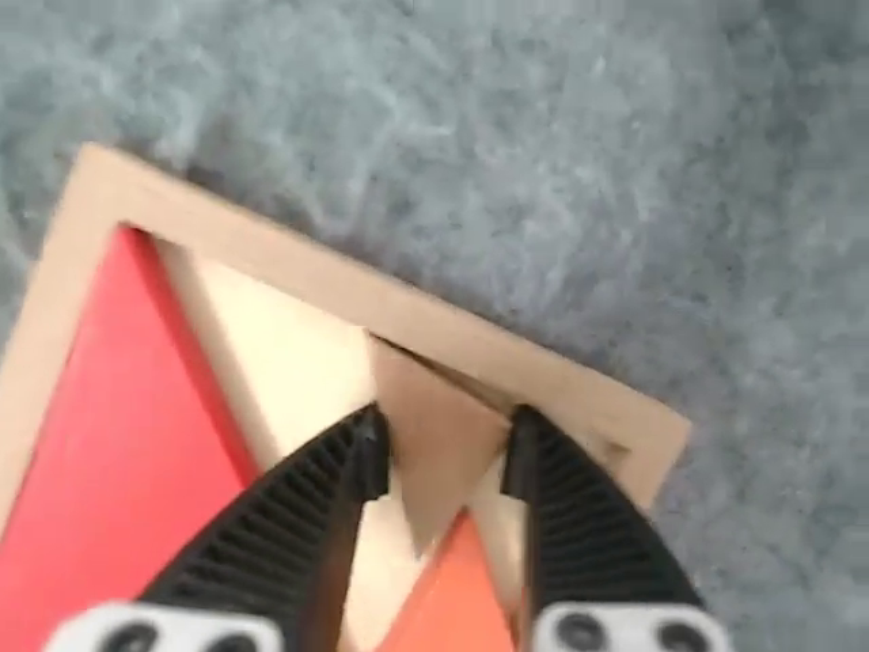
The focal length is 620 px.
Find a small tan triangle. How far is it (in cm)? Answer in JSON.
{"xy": [448, 435], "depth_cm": 12.0}
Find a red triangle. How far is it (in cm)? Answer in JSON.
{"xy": [140, 455], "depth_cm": 11.3}
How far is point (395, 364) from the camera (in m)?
0.117
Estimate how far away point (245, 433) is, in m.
0.122
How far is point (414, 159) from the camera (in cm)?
11.4
